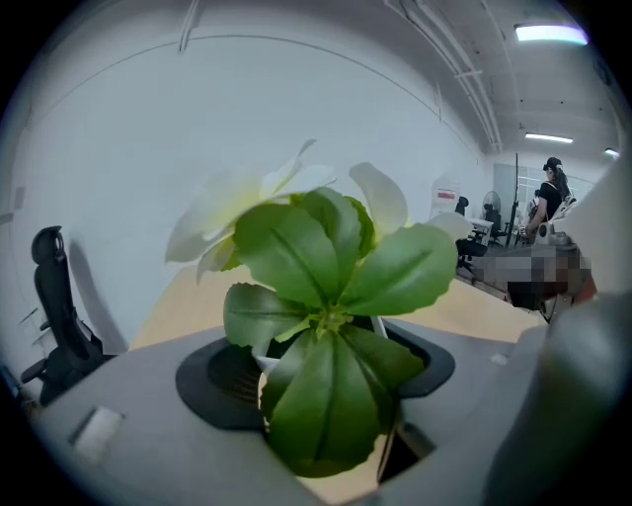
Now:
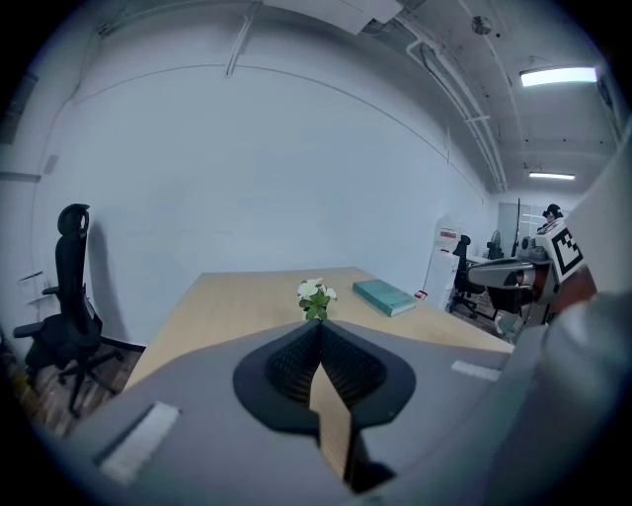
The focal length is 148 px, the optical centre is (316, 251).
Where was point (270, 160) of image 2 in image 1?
[237, 130]
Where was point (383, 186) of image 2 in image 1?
[373, 145]
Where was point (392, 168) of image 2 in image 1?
[380, 125]
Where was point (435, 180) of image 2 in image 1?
[429, 138]
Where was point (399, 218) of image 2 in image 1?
[393, 181]
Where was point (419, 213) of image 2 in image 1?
[414, 174]
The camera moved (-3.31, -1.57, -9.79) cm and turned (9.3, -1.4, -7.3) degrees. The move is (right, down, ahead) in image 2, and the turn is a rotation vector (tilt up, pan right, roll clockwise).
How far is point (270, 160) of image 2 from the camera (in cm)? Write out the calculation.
Same point in image 1: (237, 130)
Lens distortion: too large to triangulate
Depth by eye ≈ 74.3 cm
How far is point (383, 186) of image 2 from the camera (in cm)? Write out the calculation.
Same point in image 1: (373, 145)
Lens distortion: too large to triangulate
Depth by eye ≈ 106.8 cm
